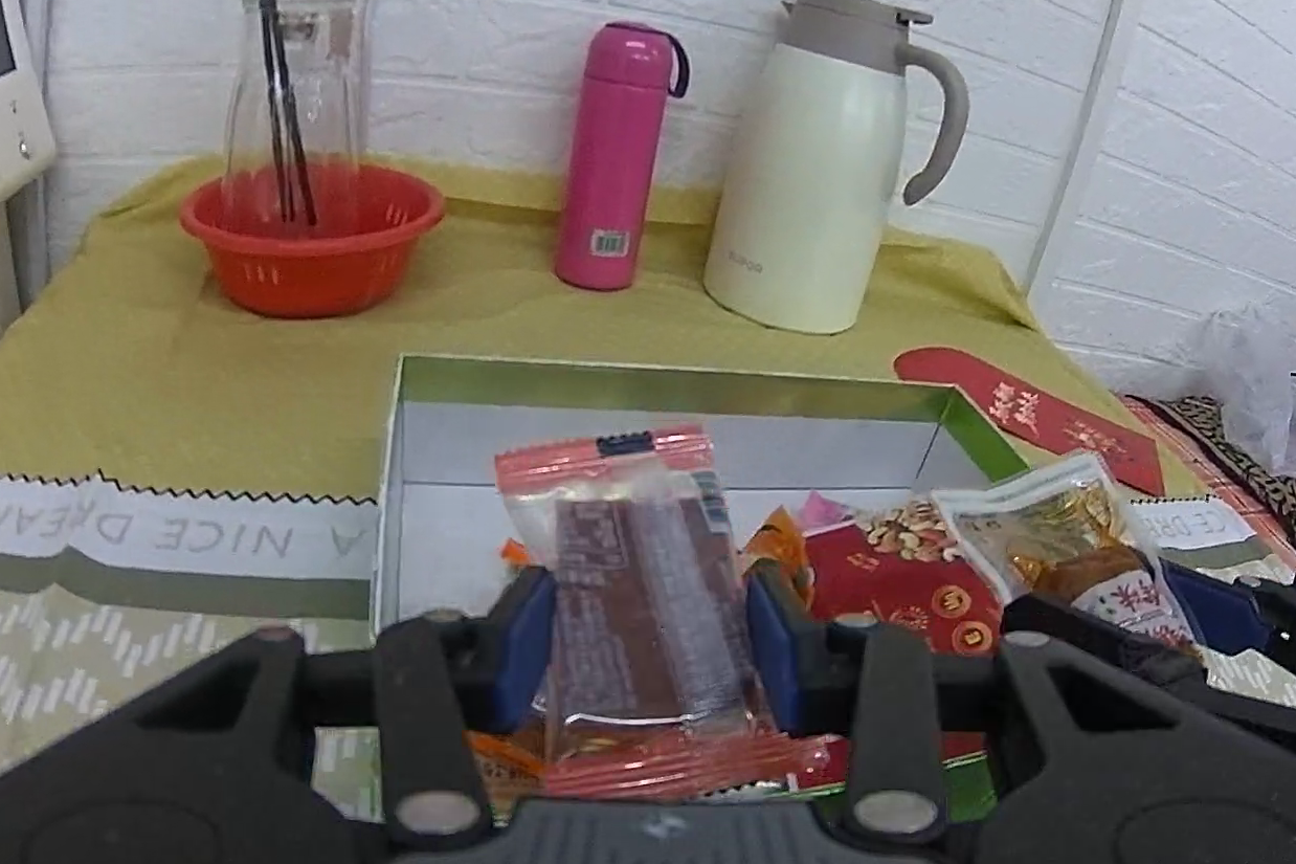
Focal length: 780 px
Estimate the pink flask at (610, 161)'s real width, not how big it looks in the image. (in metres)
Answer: Probably around 0.063 metres.
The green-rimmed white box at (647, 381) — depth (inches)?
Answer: 13.6 inches, roughly.
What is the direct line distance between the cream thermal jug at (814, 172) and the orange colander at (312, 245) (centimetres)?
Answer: 34.6 centimetres or so.
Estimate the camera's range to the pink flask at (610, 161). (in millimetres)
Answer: About 545 millimetres from the camera.
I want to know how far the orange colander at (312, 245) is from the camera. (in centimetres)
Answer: It's 41.1 centimetres away.
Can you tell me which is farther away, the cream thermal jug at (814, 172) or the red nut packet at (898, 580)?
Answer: I think the cream thermal jug.
